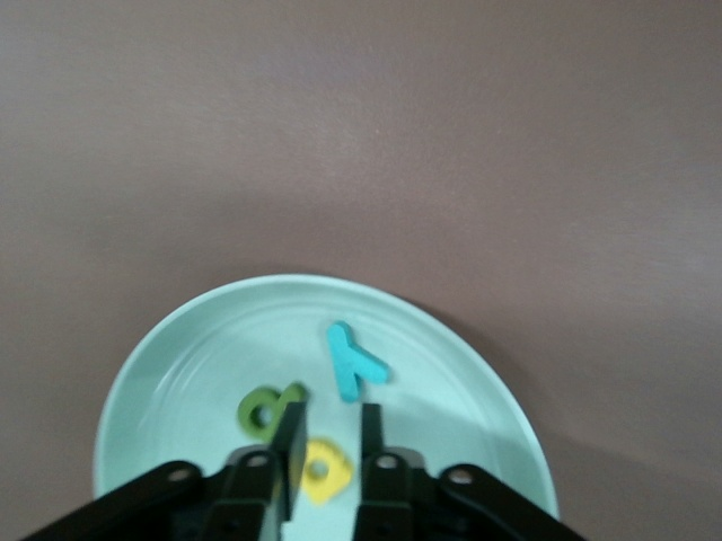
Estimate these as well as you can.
Prompt: Tell me the distance from the camera to point (x=59, y=505).
Response: ~235 mm

Prompt: How far is point (x=447, y=309) from where the picture was taken?
Response: ~182 mm

Prompt: So how far away from us is point (x=563, y=424) in this picture?
Response: ~177 mm

Prompt: What distance is point (x=196, y=505) from the camera at?
Response: ~106 mm

Prompt: what is distance of point (x=129, y=37) to the camera
Response: ~201 mm

Prompt: Tell me how far into the scene point (x=270, y=229) sits, measured from the camera.
Response: ~195 mm

